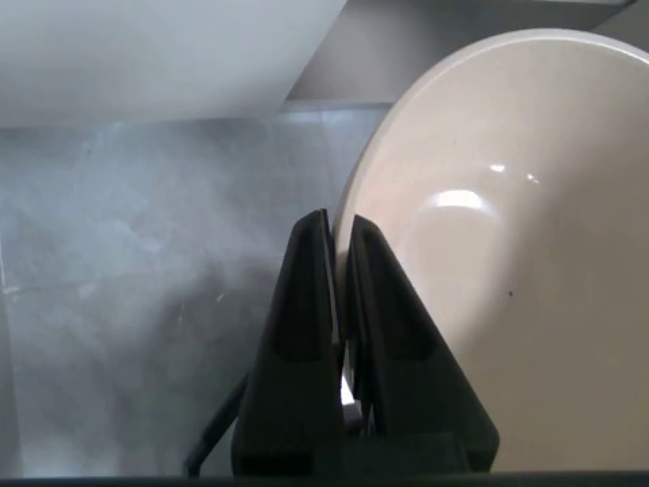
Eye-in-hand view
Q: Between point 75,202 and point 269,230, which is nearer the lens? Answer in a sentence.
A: Out of point 269,230 and point 75,202, closest to the camera is point 75,202.
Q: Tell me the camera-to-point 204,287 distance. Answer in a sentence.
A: Looking through the camera, point 204,287 is about 0.739 m away.
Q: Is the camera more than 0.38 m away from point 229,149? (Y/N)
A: Y
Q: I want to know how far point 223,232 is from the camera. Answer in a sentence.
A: In this image, the depth of point 223,232 is roughly 0.759 m.
